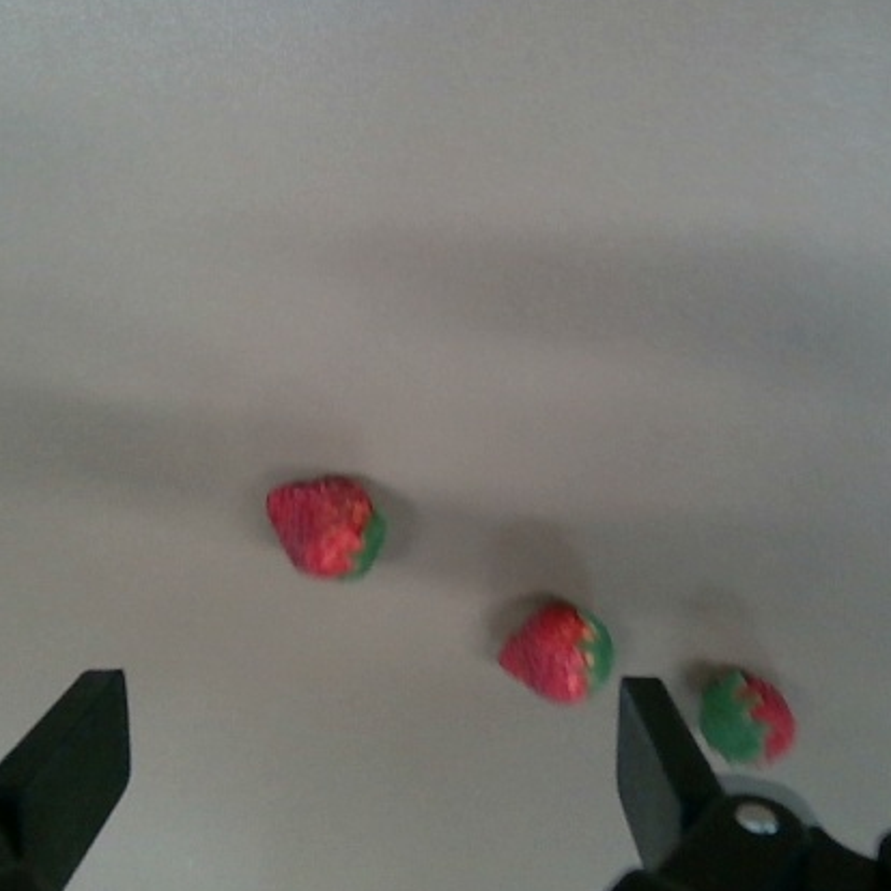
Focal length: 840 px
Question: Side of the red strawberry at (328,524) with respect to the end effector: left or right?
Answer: Left.

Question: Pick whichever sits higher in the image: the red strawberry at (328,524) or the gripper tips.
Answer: The red strawberry at (328,524).

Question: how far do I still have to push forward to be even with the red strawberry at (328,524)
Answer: 9.5 cm.

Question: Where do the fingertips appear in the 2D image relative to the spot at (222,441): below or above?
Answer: Below.

